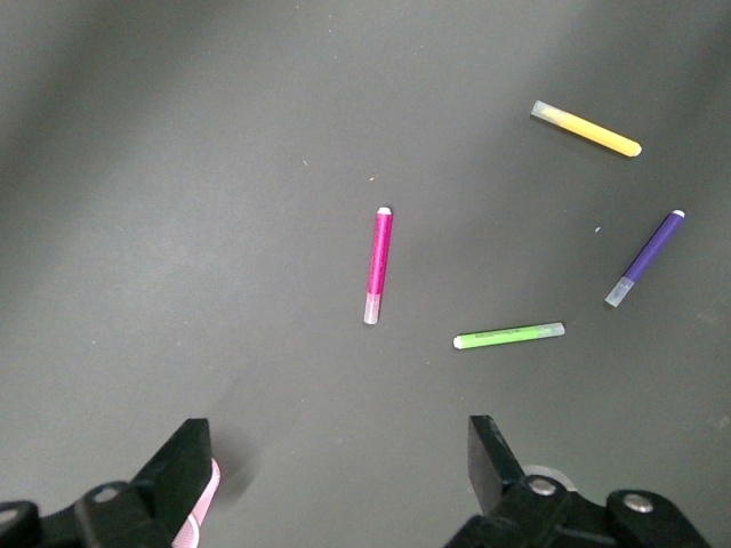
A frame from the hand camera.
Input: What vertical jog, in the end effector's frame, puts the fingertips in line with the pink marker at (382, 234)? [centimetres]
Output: 8.2 cm up
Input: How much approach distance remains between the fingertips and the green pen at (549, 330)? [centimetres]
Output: 36.5 cm
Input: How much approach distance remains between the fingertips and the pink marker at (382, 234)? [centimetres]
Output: 34.6 cm
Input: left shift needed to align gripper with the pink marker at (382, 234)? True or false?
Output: false
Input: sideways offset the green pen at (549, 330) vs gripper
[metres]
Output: 0.227 m right
